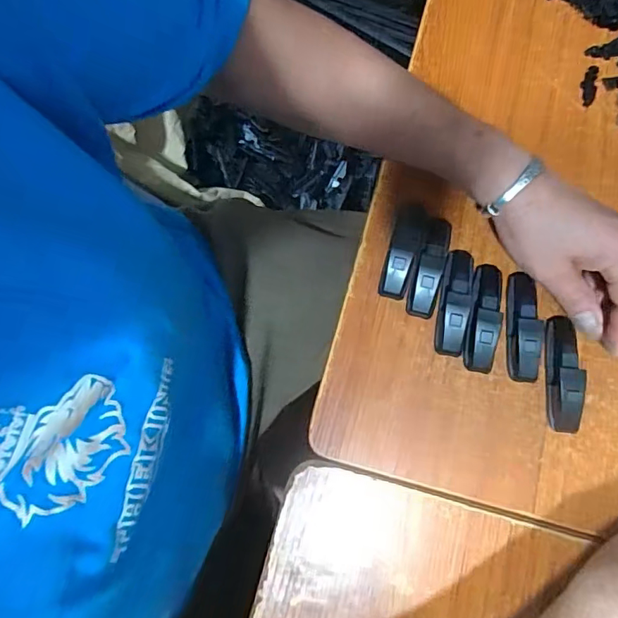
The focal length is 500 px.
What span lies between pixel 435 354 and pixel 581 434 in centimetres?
11.3

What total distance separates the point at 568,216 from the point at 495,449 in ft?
0.551

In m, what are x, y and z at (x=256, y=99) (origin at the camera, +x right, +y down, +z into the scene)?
(-0.035, -0.144, 0.327)

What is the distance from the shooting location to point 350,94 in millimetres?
301

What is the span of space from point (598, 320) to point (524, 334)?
48 millimetres

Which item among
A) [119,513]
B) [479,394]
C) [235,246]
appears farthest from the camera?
[235,246]

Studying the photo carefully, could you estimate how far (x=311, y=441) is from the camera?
366mm

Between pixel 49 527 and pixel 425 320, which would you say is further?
pixel 425 320

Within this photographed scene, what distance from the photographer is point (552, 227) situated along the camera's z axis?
0.283m

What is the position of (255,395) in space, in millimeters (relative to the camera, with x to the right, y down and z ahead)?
(-42, 69, 452)

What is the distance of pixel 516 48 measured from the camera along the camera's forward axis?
38.5 cm

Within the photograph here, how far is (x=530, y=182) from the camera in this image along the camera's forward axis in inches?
11.21

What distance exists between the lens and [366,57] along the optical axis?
296 millimetres

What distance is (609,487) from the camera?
33.7 cm

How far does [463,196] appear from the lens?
0.368m

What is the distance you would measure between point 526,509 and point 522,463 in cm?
2.8

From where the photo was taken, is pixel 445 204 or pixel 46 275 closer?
pixel 46 275

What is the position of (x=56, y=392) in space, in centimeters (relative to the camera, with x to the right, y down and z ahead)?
(-10.1, 3.1, 22.8)

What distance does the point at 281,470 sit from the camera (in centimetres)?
51.8

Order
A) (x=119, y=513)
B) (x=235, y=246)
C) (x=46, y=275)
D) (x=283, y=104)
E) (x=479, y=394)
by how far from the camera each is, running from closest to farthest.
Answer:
(x=46, y=275) → (x=119, y=513) → (x=283, y=104) → (x=479, y=394) → (x=235, y=246)

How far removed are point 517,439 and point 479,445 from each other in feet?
0.088

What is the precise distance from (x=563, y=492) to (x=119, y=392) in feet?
0.935

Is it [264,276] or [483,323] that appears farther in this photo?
[264,276]
